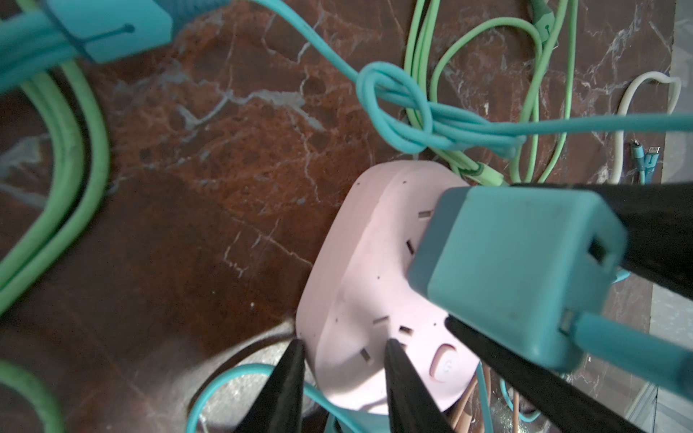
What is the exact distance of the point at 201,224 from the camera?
8.9 centimetres

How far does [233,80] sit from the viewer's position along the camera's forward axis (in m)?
0.09

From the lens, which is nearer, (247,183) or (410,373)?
(410,373)

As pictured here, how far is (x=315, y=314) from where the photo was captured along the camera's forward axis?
0.296ft

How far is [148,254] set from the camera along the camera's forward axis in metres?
0.08

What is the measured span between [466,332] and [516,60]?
0.559ft

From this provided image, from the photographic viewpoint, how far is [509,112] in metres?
0.16

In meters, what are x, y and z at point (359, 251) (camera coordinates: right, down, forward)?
(0.005, 0.012, 0.086)

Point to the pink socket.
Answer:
[360, 285]

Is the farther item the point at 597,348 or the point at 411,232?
the point at 411,232

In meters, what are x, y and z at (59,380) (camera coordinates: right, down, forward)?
(-0.090, 0.049, 0.077)

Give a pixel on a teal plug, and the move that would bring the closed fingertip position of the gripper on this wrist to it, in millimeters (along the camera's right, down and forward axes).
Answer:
[517,270], offset (44, -38, -34)

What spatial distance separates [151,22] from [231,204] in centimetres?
5.3

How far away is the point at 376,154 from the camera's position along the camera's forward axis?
11.9 cm

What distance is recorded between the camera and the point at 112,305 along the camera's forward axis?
8.0cm

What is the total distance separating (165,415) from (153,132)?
0.10 meters

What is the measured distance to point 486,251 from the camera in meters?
0.07

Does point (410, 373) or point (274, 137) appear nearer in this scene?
point (410, 373)

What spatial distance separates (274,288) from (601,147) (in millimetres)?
314
